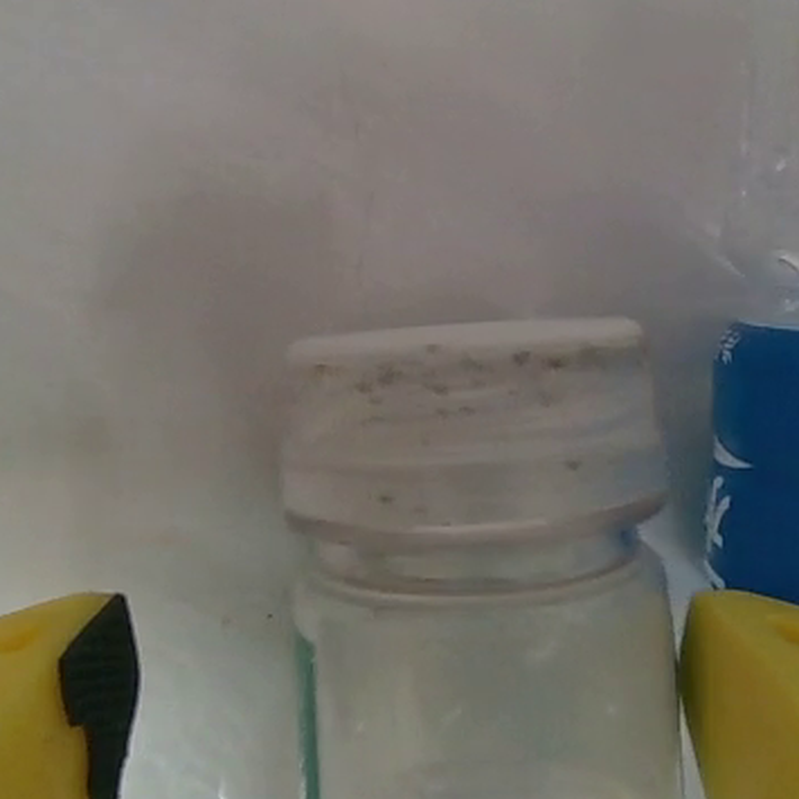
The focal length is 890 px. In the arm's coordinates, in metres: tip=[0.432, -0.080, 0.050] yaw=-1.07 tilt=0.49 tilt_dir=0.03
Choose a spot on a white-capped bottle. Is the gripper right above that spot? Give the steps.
White-capped bottle: at (469, 512)
Spot straight below the gripper: (405, 636)
Error right in the picture ≈ 0.002 m
Error up in the picture ≈ 0.016 m
Picture right, in the arm's axes = (cos(yaw), sin(yaw)) = (cos(-1.07), sin(-1.07)) = (0.480, -0.877)
Picture up, in the arm's axes = (-sin(yaw), cos(yaw)) = (0.877, 0.480)
Move = error right · picture right + error up · picture up = 0.002 · (0.480, -0.877) + 0.016 · (0.877, 0.480) = (0.015, 0.006) m
Target = tip + move = (0.432, -0.080) + (0.015, 0.006) = (0.447, -0.074) m
Length of the move = √(0.015² + 0.006²) = 0.016 m
Lined up (within 0.02 m)? 0.016 < 0.02, so yes
